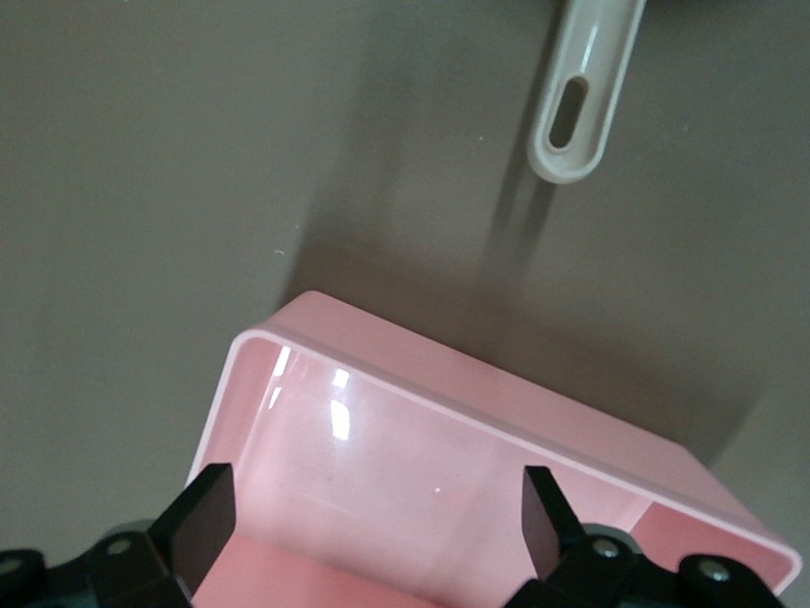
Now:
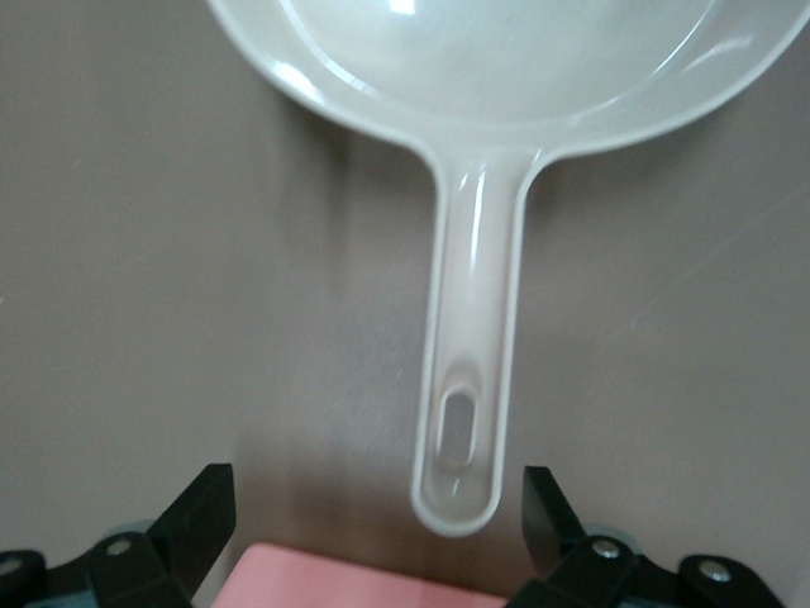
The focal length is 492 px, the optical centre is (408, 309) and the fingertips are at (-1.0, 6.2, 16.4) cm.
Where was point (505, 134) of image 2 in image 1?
out of view
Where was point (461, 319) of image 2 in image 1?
[591, 30]
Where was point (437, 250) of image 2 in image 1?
out of view
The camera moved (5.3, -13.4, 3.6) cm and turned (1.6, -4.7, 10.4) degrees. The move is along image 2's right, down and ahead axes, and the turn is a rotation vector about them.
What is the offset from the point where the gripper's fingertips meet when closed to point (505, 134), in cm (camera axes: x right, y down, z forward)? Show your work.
Match in image 1: out of view, so can't triangulate
Depth ≈ 19.8 cm
Right of the camera = (x - centre x) · depth / focal length = (505 - 408) · 19.8 / 492 = 3.9 cm
Down from the camera = (y - centre y) · depth / focal length = (134 - 309) · 19.8 / 492 = -7.0 cm
Offset = (right, down, depth) - fingertips = (3.9, -7.0, 19.8) - (-1.0, 6.2, 16.4) = (4.9, -13.2, 3.4) cm
Between the fingers? no
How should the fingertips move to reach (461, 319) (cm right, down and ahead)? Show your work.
Match in image 1: (591, 30)
Lens distortion: small
With the camera's turn undone = (591, 30) rotated by (-1.6, 4.7, -10.4) degrees = (581, 8)
Disparity in y = 8 - 319 = -311 px
Pixels from centre = 8 - 309 = -301 px
Depth = (focal length · move down - pixels from centre · move ahead) / disparity = (492 · (-13.4) - (-301) · 3.6) / (-311) = (-6592.8 - (-1083.6)) / (-311) = -5509.2 / (-311) = 17.7 cm
Right of the camera = (x - centre x) · depth / focal length = (461 - 408) · 17.7 / 492 = 1.9 cm
Down from the camera = (y - centre y) · depth / focal length = (319 - 309) · 17.7 / 492 = 0.4 cm
Offset = (right, down, depth) - fingertips = (1.9, 0.4, 17.7) - (-1.0, 6.2, 16.4) = (2.9, -5.8, 1.3) cm
Between the fingers? no
